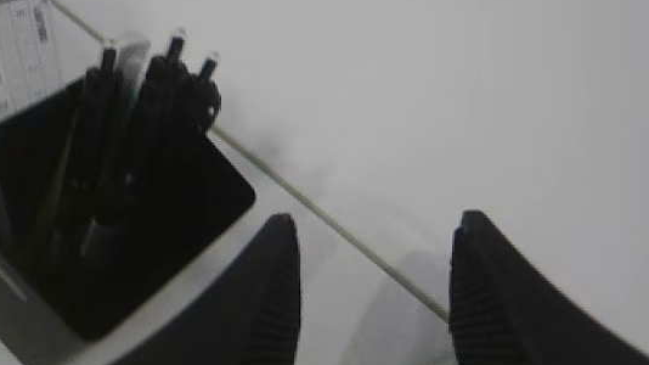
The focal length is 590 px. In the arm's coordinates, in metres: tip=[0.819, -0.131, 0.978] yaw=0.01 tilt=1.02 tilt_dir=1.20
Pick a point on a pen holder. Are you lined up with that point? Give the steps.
Pen holder: at (108, 239)
Where the gripper would land, going straight down: (135, 340)
Offset right in the picture ≈ -0.031 m
Offset up in the picture ≈ 0.023 m
Picture right, in the arm's axes = (cos(yaw), sin(yaw)) = (cos(0.01), sin(0.01)) = (1.000, 0.010)
Picture up, in the arm's axes = (-sin(yaw), cos(yaw)) = (-0.010, 1.000)
Move = offset right × picture right + offset up × picture up = -0.031 × (1.000, 0.010) + 0.023 × (-0.010, 1.000) = (-0.031, 0.023) m
New position = tip + move = (0.819, -0.131) + (-0.031, 0.023) = (0.788, -0.108) m
Length of the move = √((-0.031)² + 0.023²) = 0.039 m
Lined up (within 0.02 m)? 0.039 ≥ 0.02, so no
